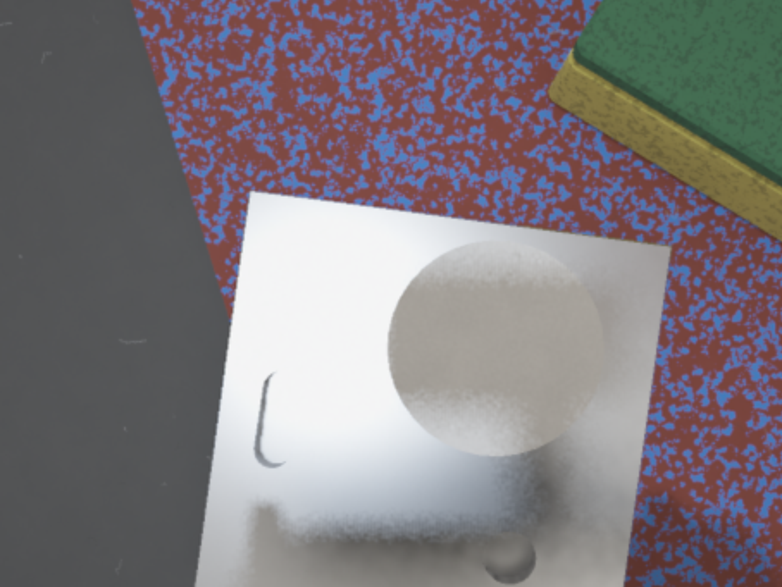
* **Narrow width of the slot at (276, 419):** 0.4 inches
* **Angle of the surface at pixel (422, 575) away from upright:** 90°
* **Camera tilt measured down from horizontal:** 86°
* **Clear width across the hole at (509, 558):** 0.5 inches
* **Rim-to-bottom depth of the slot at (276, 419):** 0.2 inches
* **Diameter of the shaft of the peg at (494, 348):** 1.7 inches
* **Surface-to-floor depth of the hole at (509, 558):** 0.2 inches
